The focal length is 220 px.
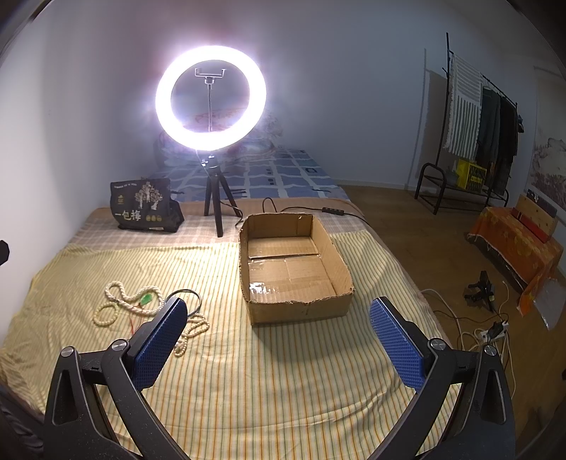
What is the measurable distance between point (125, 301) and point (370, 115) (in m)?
2.011

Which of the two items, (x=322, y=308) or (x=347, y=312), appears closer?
(x=322, y=308)

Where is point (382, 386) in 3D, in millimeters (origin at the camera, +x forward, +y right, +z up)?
(226, 147, -214)

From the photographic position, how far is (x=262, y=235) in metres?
0.520

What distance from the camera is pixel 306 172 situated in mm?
1118

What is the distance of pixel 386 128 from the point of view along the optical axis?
161.8 cm

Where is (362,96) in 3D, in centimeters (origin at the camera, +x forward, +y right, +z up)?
(146.0, 70.2, 115.9)

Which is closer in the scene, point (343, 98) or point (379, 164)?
point (343, 98)

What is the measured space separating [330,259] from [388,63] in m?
1.950

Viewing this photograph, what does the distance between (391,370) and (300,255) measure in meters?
0.300

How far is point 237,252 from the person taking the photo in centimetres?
48.3

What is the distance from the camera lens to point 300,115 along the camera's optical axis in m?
1.546

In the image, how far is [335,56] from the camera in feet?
4.119

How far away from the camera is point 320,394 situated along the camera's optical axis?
0.227 meters

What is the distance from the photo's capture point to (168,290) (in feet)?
1.218

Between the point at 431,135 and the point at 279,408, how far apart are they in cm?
241.4

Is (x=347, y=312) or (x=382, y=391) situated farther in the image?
(x=347, y=312)

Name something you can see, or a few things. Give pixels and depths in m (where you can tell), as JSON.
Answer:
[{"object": "jewelry", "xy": [142, 304], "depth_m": 0.332}, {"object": "open cardboard box", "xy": [294, 264], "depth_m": 0.447}, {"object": "clothes rack", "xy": [474, 142]}]
